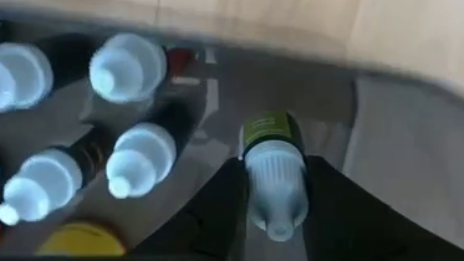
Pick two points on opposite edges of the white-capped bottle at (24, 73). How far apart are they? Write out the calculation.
Actual size ≈ 1.9 cm
Edge pixels: (20, 43), (30, 107)
Size in pixels = √((30 - 20)² + (107 - 43)²) = 65 px
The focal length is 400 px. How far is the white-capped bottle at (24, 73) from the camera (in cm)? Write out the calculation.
Distance from the camera = focal length × actual size / size in pixels = 400 × 1.9 / 65 = 11.7 cm
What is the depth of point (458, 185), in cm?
15.3
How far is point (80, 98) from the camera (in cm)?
15.4
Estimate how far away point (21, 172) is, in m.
0.121
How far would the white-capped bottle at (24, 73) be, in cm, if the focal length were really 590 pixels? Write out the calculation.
Distance from the camera = focal length × actual size / size in pixels = 590 × 1.9 / 65 = 17.2 cm
